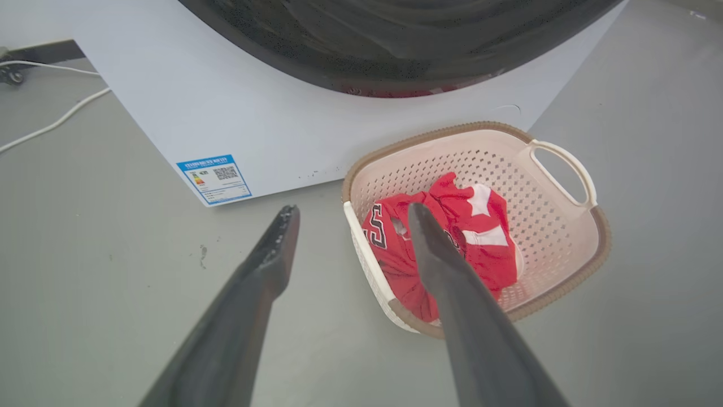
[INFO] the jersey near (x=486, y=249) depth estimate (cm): 39.7
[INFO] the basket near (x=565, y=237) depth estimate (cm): 37.3
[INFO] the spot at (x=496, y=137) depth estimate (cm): 43.2
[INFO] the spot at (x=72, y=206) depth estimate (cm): 49.3
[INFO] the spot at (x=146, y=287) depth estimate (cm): 42.5
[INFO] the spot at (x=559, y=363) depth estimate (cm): 38.7
